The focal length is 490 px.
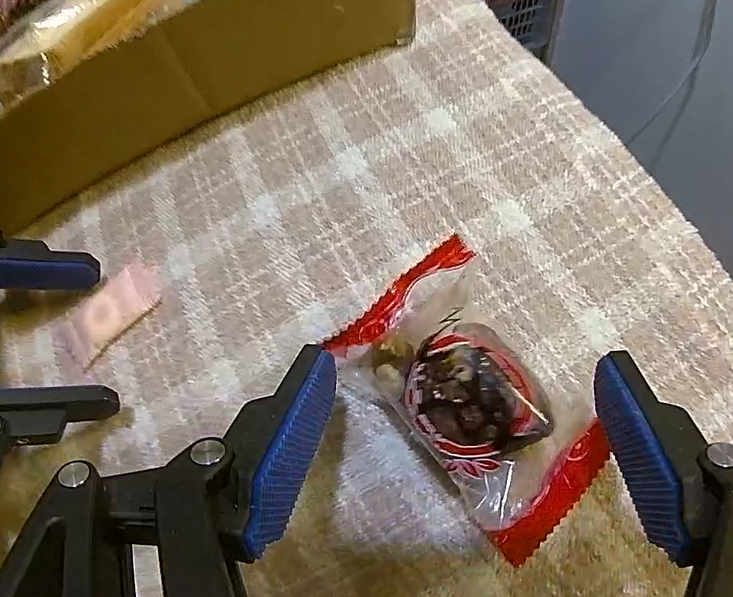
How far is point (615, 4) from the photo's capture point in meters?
0.53

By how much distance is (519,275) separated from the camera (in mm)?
157

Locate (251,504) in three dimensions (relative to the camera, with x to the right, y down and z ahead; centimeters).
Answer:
(-2.1, 3.5, 7.6)

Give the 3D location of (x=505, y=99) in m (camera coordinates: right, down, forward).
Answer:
(0.055, -0.081, 0.180)

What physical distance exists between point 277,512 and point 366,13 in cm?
17.9

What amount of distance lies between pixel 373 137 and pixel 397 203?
0.105 feet

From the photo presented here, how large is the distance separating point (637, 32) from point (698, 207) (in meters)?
0.28

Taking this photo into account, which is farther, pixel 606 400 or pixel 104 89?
pixel 104 89

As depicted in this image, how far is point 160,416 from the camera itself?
0.16 m

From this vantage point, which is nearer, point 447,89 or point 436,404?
point 436,404

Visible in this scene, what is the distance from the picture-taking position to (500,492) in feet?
0.43

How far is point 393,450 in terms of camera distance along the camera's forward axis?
0.15 meters

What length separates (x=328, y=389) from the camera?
0.12 metres

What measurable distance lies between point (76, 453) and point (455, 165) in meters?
0.19

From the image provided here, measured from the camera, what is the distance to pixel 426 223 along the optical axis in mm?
168

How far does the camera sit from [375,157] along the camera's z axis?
0.18m

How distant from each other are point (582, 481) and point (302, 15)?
18.4 cm

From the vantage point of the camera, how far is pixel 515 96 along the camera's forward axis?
0.587 ft

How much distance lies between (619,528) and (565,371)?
56 mm

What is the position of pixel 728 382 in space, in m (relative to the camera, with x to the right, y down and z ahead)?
(0.121, 0.034, 0.131)

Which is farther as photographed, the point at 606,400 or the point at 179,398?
the point at 179,398

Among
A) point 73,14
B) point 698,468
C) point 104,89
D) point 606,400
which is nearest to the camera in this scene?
point 698,468

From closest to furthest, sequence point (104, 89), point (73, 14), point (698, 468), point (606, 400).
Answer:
point (698, 468) → point (606, 400) → point (104, 89) → point (73, 14)
